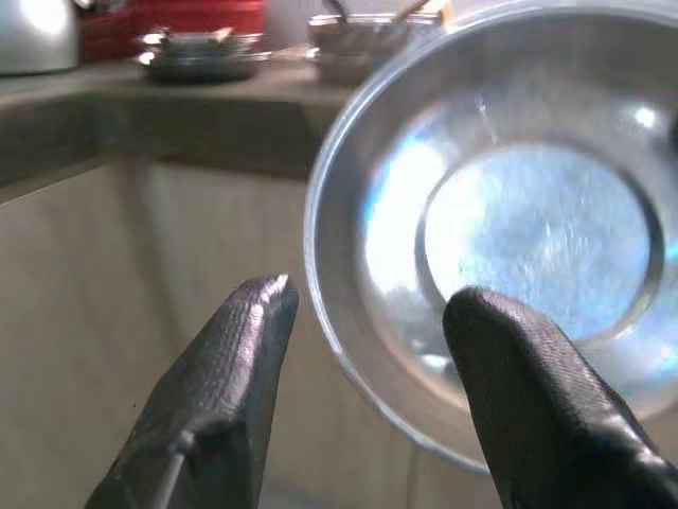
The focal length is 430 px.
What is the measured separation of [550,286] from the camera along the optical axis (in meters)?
0.166

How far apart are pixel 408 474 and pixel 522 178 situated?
0.646 meters

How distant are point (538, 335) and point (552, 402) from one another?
0.013m

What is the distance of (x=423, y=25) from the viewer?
45.2cm

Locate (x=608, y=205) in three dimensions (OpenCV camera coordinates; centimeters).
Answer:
(10.4, -1.9, 16.6)

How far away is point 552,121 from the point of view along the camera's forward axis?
177mm

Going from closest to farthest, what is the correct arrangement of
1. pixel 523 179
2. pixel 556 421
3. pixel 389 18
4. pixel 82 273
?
pixel 556 421, pixel 523 179, pixel 389 18, pixel 82 273

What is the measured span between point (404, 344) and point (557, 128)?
108mm

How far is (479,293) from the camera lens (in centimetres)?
9.3

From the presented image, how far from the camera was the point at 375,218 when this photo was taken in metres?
0.188

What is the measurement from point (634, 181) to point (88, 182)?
531 mm

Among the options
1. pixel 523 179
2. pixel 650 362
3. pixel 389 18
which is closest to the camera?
pixel 650 362

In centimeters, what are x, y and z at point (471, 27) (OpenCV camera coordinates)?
(5.1, -8.9, 16.8)

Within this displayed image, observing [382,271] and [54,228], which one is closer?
[382,271]

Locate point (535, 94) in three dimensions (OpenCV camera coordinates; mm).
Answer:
(80, -66, 177)

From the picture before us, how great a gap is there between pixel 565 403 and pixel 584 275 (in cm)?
12.0

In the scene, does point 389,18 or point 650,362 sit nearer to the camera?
point 650,362

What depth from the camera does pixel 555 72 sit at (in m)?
0.173

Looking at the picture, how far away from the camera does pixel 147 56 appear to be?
548 millimetres

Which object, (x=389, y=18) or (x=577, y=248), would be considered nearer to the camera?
(x=577, y=248)

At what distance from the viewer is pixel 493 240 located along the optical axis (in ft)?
0.575

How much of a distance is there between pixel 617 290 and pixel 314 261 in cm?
11.4

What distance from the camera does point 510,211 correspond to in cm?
17.5
